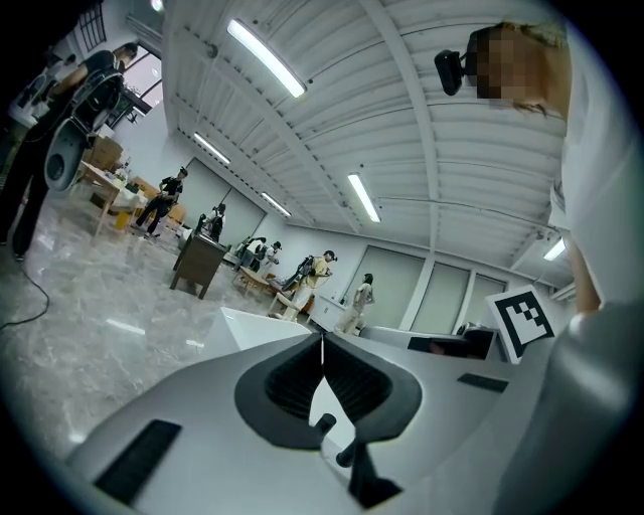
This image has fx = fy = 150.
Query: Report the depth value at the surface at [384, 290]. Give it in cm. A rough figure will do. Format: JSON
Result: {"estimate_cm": 344}
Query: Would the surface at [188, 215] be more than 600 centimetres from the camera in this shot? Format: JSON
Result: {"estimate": false}
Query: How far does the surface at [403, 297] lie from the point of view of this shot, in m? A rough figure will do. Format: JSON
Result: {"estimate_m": 3.14}
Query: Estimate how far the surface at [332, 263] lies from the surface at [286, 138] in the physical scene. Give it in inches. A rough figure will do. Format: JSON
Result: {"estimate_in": 130}
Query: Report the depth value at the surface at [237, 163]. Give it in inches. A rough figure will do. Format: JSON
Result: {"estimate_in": 141}
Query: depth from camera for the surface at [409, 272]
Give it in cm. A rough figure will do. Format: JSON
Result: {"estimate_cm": 328}
